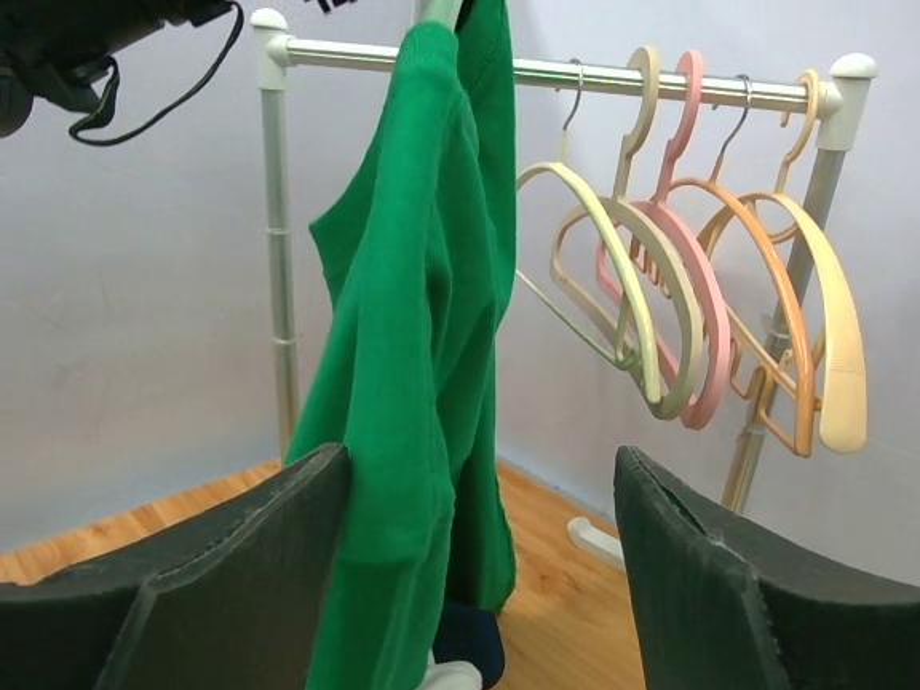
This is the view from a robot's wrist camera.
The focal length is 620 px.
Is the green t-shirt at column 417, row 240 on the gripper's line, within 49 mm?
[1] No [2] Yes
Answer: 2
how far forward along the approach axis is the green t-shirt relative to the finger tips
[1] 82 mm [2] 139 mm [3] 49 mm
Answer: 3
